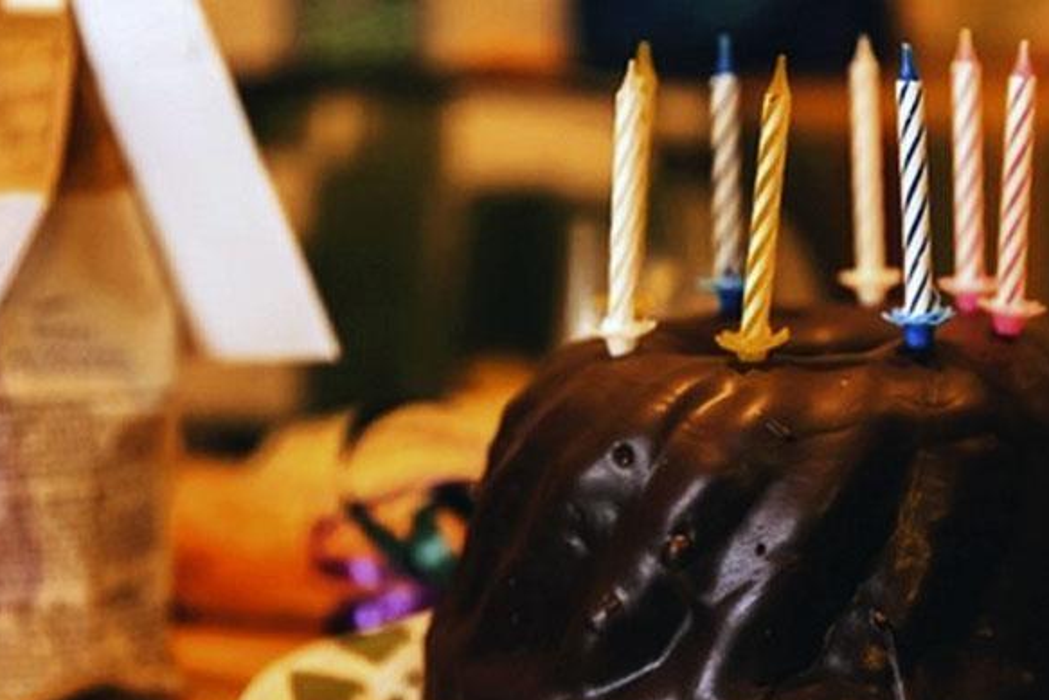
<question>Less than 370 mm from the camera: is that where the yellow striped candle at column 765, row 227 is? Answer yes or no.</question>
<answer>no</answer>
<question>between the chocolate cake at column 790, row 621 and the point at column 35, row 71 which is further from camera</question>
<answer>point at column 35, row 71</answer>
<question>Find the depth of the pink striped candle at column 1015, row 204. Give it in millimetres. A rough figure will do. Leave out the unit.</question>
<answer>757</answer>
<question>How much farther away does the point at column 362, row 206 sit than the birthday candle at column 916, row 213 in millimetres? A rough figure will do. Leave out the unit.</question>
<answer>782</answer>
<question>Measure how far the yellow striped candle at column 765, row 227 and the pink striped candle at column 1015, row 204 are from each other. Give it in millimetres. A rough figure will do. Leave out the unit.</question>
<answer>59</answer>
